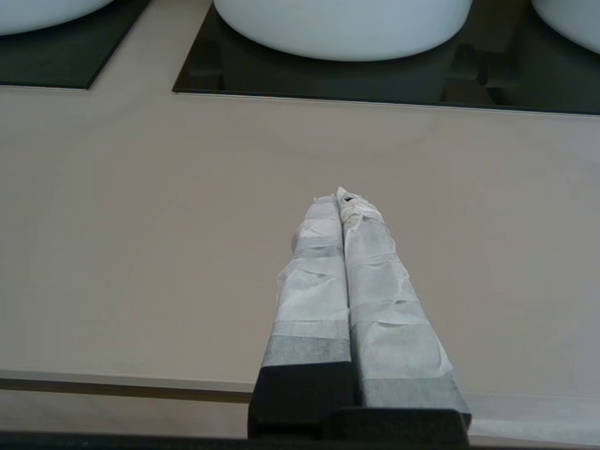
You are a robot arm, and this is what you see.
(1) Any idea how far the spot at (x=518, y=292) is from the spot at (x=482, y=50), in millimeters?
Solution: 287 mm
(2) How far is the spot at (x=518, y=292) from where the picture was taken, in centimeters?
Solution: 24.5 cm
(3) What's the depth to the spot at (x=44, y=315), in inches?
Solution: 9.4 in
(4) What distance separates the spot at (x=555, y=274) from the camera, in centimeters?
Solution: 25.3 cm
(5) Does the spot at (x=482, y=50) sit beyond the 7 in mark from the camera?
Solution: yes
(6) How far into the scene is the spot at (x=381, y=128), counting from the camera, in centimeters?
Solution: 34.2 cm
